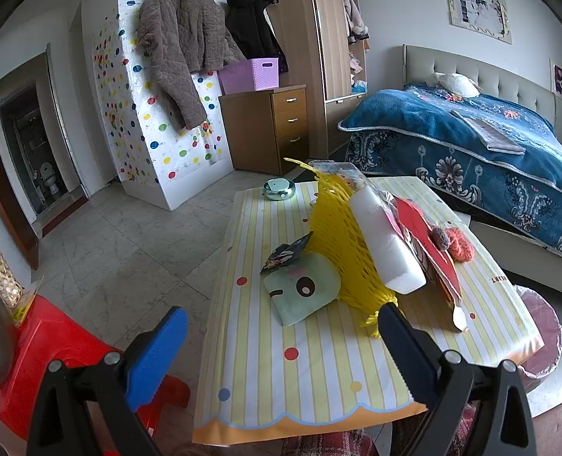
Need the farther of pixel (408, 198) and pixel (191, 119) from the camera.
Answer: pixel (191, 119)
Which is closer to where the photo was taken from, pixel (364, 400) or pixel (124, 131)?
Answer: pixel (364, 400)
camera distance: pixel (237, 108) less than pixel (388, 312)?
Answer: No.
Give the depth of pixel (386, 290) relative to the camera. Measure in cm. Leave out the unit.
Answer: 21.6
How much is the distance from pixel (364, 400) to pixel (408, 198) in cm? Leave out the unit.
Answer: 40.8
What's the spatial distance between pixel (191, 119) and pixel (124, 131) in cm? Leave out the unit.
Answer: 52.1
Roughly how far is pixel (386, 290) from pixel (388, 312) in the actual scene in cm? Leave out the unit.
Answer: 13.6
